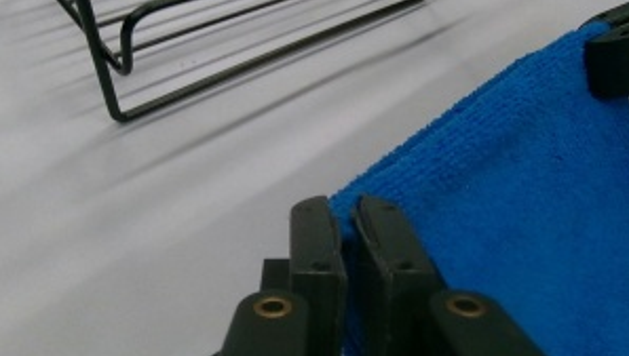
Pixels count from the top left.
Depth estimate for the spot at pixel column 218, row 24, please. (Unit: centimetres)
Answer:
23.5 cm
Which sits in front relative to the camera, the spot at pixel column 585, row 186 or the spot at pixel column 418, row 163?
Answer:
The spot at pixel column 418, row 163
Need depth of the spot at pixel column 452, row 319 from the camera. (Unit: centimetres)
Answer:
6.5 cm
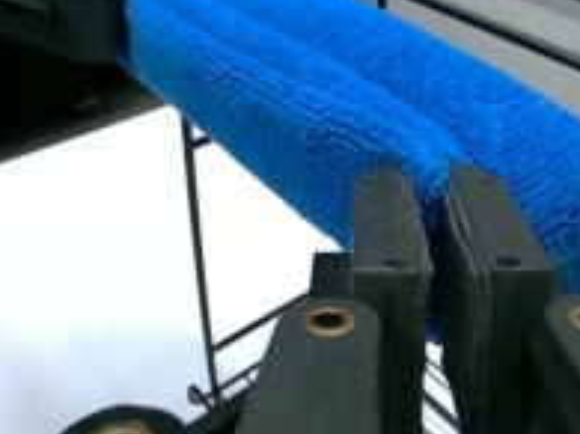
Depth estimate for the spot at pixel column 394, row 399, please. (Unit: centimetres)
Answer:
7.7 cm
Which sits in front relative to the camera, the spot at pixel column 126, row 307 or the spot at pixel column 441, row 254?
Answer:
The spot at pixel column 441, row 254
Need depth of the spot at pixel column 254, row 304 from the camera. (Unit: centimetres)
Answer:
45.8 cm
